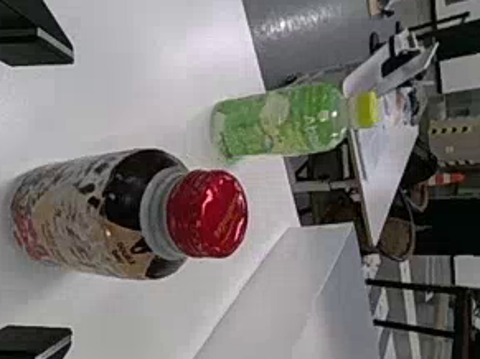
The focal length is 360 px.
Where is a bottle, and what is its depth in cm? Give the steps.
Pixel: (121, 214)
Edges: (129, 152), (129, 277)
Size in the image = 277 - 152 = 125 px
Real size ~ 5.7 cm
Depth = focal length * real size / size in the image = 360 * 5.7 / 125 = 16.4 cm
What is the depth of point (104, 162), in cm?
16.7
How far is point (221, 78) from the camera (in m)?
0.373
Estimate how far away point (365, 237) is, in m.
1.532
